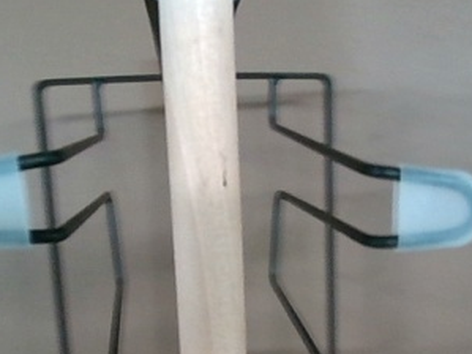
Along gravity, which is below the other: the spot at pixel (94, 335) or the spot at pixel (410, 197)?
spot at pixel (94, 335)
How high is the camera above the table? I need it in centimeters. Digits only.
34
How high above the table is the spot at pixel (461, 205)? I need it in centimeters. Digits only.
20
